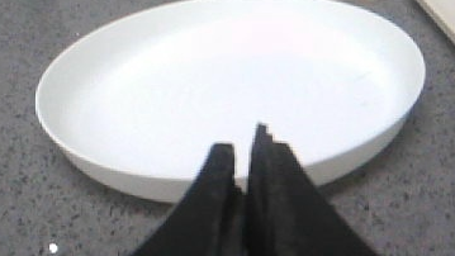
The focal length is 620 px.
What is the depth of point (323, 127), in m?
0.280
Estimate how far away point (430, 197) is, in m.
0.234
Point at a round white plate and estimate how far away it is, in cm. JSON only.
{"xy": [178, 79], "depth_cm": 33.8}
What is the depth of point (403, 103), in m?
0.276
